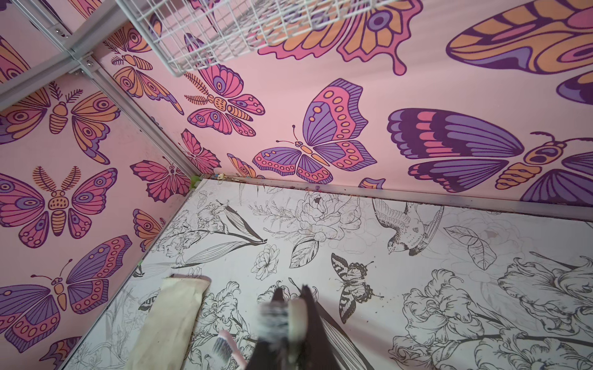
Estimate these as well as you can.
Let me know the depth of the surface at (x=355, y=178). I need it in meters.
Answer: 0.437
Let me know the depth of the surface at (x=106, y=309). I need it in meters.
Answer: 0.490
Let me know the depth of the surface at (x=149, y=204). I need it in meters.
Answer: 0.628
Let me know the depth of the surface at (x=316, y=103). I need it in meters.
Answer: 0.346
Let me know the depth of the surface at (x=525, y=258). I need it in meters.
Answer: 0.266
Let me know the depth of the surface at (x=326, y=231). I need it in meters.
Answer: 0.394
